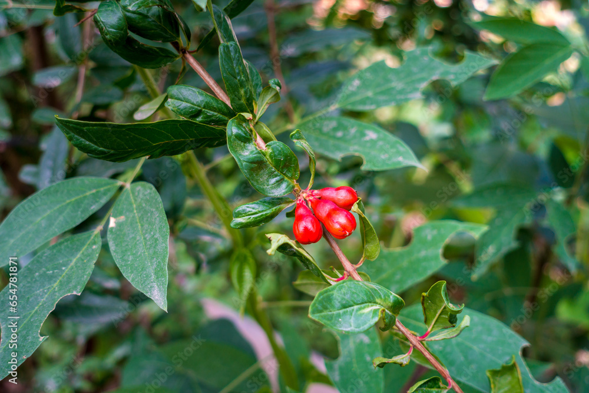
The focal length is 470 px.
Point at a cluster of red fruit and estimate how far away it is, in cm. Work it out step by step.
Location: (325, 214)
Endpoints: (293, 229), (357, 197)
Size in the image = sqrt((357 - 293)**2 + (229 - 197)**2) = 72 px
True size ~ 2.8 cm
Distance = focal length * true size / size in the image = 470 * 2.8 / 72 = 18.3 cm
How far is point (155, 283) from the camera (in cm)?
18.7
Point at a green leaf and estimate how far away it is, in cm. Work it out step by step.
Location: (139, 138)
Endpoints: (68, 138), (225, 138)
Size in the image = 225 - 68 = 157 px
True size ~ 6.3 cm
Distance = focal length * true size / size in the image = 470 * 6.3 / 157 = 18.9 cm
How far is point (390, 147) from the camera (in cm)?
24.6
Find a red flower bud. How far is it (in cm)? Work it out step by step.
Location: (305, 224)
Endpoints: (298, 199), (311, 243)
Size in the image = sqrt((311 - 298)**2 + (243 - 199)**2) = 46 px
True size ~ 1.7 cm
Distance = focal length * true size / size in the image = 470 * 1.7 / 46 = 17.4 cm
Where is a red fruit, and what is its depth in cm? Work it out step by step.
Location: (333, 217)
Endpoints: (310, 198), (351, 232)
Size in the image = sqrt((351 - 310)**2 + (232 - 198)**2) = 53 px
True size ~ 2.0 cm
Distance = focal length * true size / size in the image = 470 * 2.0 / 53 = 17.7 cm
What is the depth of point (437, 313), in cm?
19.0
